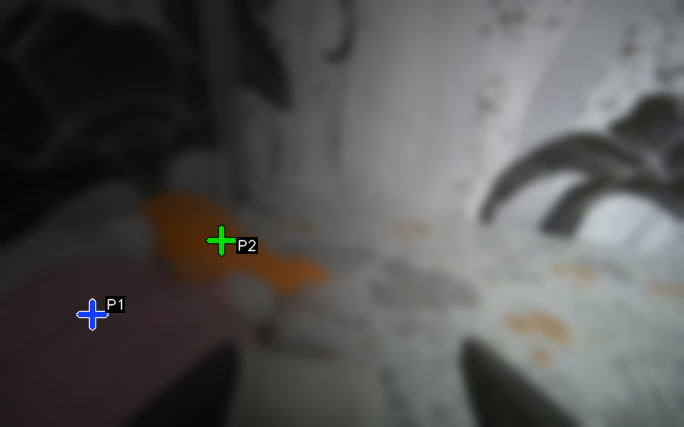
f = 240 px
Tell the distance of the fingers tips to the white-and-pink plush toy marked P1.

Approx. 14.4 centimeters.

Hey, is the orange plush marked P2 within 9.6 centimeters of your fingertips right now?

No.

